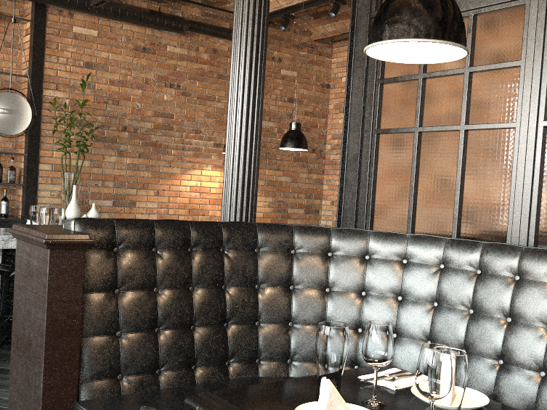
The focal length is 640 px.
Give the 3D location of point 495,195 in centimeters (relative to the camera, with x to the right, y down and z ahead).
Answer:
(112, -5, 326)

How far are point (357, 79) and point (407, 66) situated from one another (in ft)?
1.34

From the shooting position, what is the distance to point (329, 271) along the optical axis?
311 centimetres

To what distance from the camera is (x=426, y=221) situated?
11.8 feet

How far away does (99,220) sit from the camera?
8.77 ft

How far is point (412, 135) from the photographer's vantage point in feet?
12.2

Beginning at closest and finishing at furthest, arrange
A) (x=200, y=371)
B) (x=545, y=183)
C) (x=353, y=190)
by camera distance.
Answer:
(x=200, y=371)
(x=545, y=183)
(x=353, y=190)

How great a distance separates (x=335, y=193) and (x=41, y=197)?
4018 millimetres

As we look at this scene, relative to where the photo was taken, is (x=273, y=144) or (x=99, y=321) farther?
(x=273, y=144)

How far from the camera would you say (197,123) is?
798cm

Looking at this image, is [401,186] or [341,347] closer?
[341,347]

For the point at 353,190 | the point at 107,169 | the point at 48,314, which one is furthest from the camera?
the point at 107,169

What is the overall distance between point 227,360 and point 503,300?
1.23 metres

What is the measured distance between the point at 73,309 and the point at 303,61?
23.0 ft

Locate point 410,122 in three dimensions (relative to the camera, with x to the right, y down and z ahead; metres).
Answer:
(0.79, -0.48, 3.72)

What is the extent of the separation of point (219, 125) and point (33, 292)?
19.1ft

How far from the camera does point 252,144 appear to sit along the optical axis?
3609 mm

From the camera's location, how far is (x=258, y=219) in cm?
863

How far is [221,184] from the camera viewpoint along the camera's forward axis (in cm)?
825

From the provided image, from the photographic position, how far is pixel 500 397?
2561 millimetres

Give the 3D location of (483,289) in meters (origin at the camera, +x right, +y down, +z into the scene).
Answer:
(0.89, 0.36, 2.73)

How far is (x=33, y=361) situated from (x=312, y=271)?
4.32 ft

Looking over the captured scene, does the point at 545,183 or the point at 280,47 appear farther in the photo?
the point at 280,47
